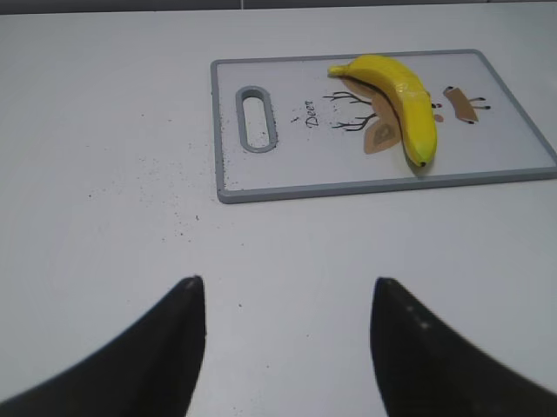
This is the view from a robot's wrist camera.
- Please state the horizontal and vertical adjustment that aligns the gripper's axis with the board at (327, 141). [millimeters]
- Go 47mm right and 33mm down.
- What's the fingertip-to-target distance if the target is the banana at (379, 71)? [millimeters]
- 432mm away.
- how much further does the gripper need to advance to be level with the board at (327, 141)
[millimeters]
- The board: 356mm.
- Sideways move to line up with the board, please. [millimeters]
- About 47mm right.
